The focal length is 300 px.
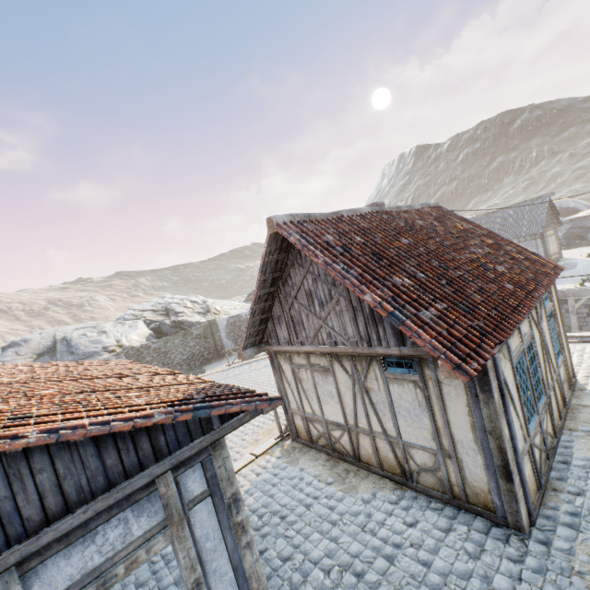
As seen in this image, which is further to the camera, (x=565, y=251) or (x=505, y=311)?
(x=565, y=251)

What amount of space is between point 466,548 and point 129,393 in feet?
19.5

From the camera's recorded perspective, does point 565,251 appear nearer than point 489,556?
No

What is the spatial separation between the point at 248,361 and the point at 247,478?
12.5 meters

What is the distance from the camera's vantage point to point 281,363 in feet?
27.9

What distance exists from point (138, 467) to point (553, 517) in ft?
20.6

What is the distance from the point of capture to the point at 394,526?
5.30 m

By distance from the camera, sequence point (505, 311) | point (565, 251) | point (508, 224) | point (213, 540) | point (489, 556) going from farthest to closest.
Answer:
point (565, 251), point (508, 224), point (505, 311), point (489, 556), point (213, 540)

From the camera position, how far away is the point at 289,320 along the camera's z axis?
7.25 meters

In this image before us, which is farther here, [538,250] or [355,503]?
[538,250]

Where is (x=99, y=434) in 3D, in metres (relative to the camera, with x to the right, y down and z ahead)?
(-2.06, 1.47, 3.11)

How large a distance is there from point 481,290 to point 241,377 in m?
14.0

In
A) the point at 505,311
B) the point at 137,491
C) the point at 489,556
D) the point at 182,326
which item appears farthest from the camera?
the point at 182,326

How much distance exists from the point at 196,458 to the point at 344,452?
4794 millimetres

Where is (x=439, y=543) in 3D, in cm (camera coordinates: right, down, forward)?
(235, 405, 480)

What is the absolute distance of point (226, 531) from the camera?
3.84 metres

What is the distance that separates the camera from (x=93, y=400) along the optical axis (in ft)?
13.4

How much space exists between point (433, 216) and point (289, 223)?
228 inches

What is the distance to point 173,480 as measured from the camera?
3.50 m

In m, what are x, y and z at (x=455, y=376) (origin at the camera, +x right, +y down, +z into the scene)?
(2.12, 1.08, 3.89)

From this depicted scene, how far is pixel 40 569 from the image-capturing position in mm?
2750

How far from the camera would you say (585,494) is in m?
4.95

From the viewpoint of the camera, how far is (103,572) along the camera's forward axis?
301 cm
